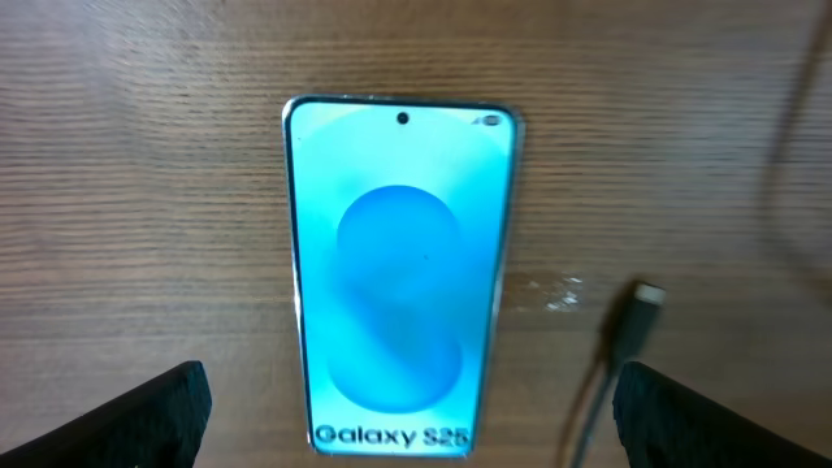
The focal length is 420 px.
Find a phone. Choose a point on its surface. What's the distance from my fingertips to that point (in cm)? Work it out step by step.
Where the fingertips would meet: pixel (412, 384), depth ≈ 9.5 cm
Phone: pixel (399, 164), depth ≈ 12.9 cm
Ahead = object depth - fingertip depth = 12.9 - 9.5 = 3.4 cm
Right of the fingertips ≈ -0.4 cm
Down from the fingertips ≈ -5.5 cm
Straight-line distance = sqrt(ahead^2 + right^2 + down^2) = sqrt(3.4^2 + (-0.4)^2 + (-5.5)^2) = 6.5 cm
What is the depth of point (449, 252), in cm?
14.2
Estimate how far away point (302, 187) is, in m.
0.132
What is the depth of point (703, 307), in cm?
16.5
